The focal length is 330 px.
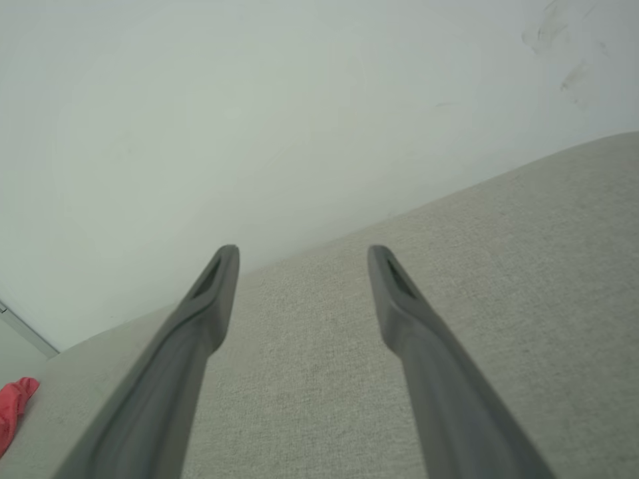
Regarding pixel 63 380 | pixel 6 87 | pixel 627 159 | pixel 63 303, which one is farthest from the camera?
pixel 63 303

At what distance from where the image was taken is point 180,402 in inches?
2.56

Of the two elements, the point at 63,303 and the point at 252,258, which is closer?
the point at 252,258

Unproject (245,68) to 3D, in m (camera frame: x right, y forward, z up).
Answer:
(-0.125, 0.535, 0.288)

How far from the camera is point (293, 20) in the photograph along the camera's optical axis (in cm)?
49.9

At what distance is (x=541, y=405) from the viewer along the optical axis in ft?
0.625

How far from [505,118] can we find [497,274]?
1.291ft

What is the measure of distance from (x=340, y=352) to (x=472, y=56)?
1.639ft

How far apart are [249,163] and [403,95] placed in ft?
0.975

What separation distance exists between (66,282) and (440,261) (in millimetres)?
905

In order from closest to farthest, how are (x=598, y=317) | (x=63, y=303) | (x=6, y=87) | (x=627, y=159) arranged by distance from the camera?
1. (x=598, y=317)
2. (x=627, y=159)
3. (x=6, y=87)
4. (x=63, y=303)

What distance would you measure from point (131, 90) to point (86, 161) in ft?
0.616

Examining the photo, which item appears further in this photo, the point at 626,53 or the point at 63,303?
the point at 63,303

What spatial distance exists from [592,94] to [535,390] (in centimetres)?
55.8

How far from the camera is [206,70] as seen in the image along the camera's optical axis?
1.766 ft

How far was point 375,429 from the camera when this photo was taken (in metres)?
0.217

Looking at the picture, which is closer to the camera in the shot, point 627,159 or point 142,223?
point 627,159

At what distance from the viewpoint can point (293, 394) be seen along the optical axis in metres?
0.265

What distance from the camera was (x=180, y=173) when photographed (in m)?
0.630

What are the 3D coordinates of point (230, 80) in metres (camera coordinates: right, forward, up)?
(-0.153, 0.545, 0.273)

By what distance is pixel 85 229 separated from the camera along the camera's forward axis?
707 millimetres

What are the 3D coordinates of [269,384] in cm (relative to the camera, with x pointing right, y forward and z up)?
(-4.4, 28.3, -12.7)

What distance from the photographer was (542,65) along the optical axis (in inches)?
20.17
